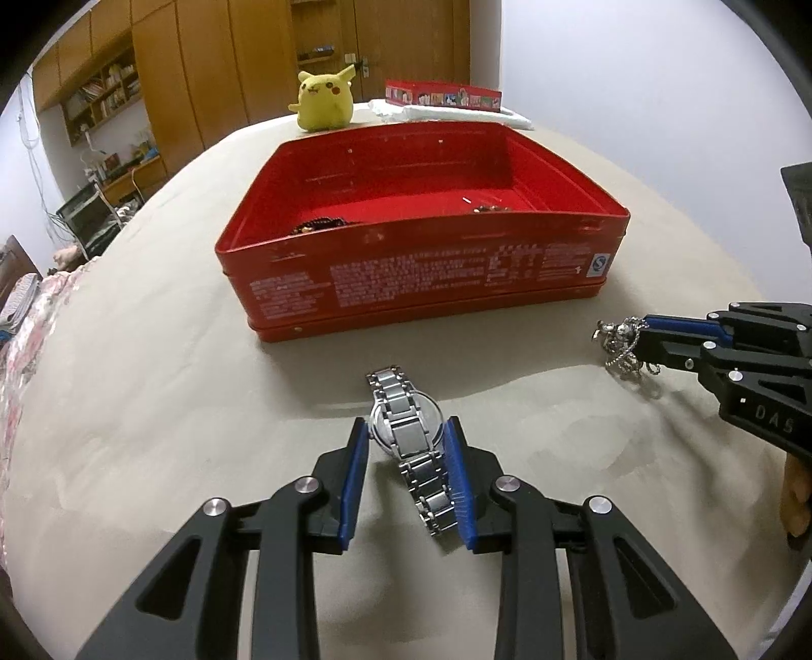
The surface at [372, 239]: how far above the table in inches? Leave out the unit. 2.2
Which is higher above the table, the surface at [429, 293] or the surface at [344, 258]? surface at [344, 258]
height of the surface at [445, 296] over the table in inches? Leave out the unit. 0.6
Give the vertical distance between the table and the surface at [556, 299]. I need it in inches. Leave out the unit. 0.0
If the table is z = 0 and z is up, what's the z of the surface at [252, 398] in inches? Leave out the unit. 0.0
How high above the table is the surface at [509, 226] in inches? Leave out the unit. 2.3
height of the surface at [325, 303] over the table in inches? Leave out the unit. 0.9
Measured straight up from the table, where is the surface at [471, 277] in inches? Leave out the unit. 1.1
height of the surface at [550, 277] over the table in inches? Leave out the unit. 0.8
